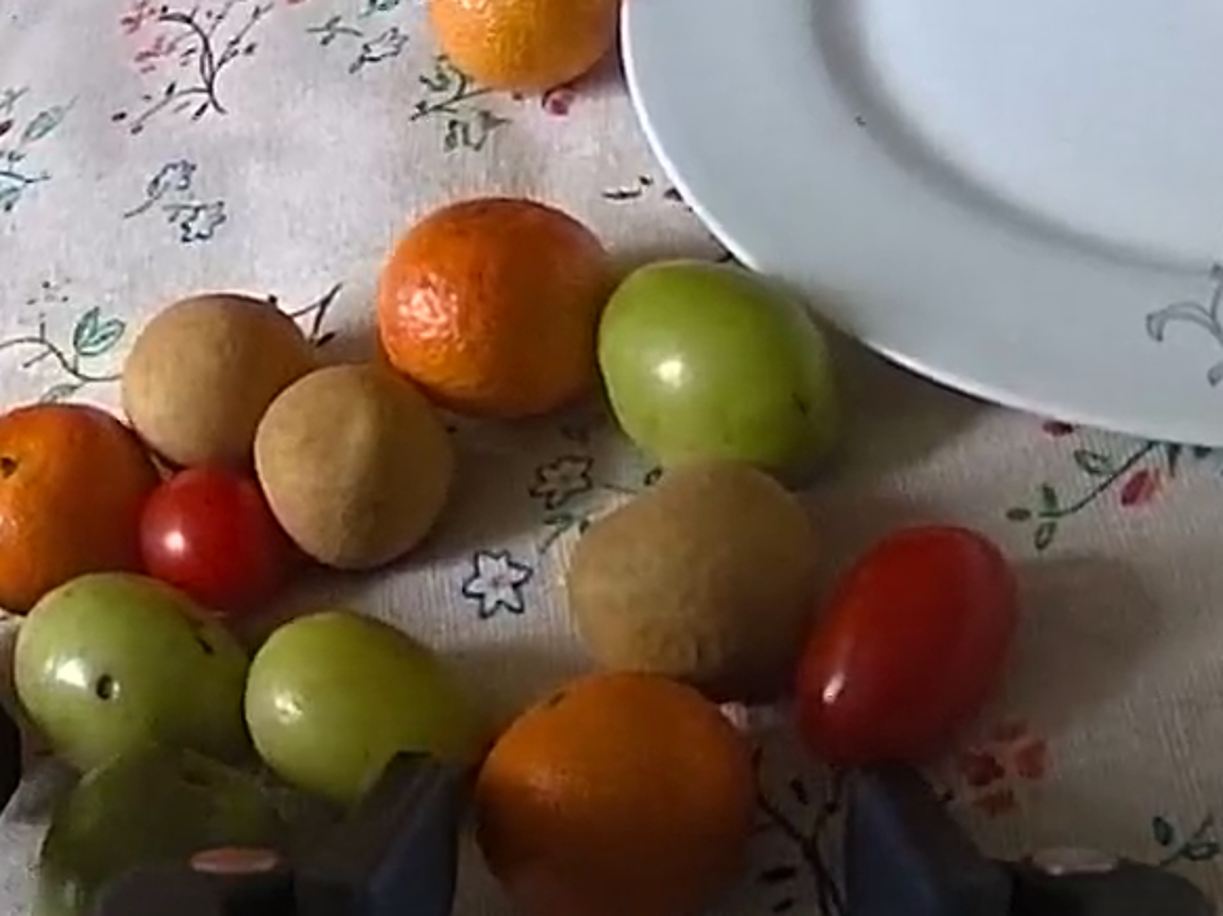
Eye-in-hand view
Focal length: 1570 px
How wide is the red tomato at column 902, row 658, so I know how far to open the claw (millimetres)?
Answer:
Just about 20 millimetres.
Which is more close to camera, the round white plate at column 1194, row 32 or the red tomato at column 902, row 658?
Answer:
I'd say the red tomato.
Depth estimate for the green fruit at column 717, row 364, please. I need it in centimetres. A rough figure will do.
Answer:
It's about 19 centimetres away.
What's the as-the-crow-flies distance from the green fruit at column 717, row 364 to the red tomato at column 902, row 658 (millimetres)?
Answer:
They're about 44 millimetres apart.
